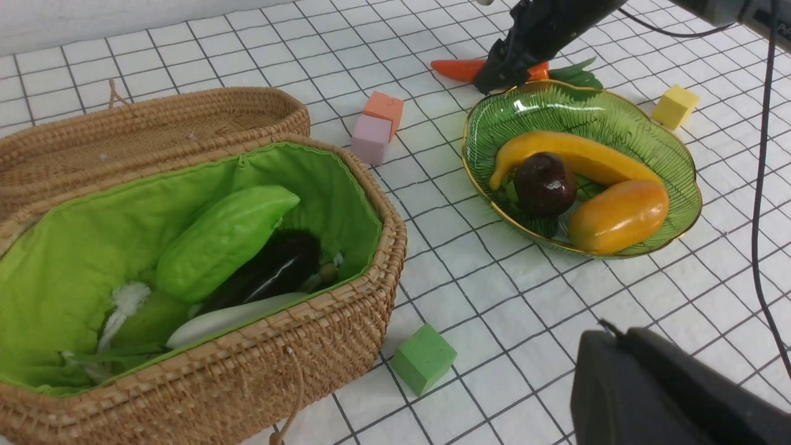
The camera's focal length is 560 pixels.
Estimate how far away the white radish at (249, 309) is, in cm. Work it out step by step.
True span ≈ 9.5 cm
Edge pixels: (168, 340), (296, 292)
Span in the image = √((296 - 168)² + (340 - 292)²) = 137 px
Depth = focal length × true span / span in the image = 560 × 9.5 / 137 = 38.8 cm
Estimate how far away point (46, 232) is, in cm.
36.7
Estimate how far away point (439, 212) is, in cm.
57.6
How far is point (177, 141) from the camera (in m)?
0.519
